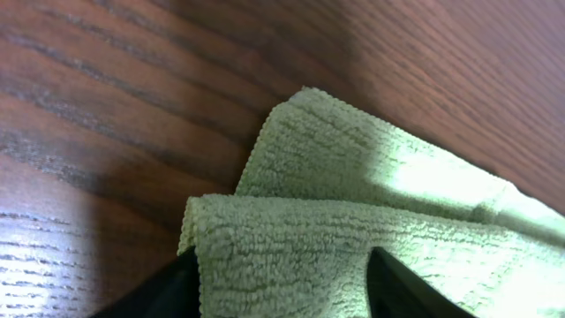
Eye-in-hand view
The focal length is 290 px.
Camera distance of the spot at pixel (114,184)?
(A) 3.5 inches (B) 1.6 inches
A
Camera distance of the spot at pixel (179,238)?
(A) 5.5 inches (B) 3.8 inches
B
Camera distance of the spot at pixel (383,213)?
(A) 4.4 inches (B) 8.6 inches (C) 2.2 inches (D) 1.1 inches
A
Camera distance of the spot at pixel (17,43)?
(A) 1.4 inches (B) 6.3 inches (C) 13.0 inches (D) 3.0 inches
D
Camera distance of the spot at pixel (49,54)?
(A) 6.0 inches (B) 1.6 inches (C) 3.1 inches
C
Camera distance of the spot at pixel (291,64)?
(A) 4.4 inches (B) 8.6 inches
A
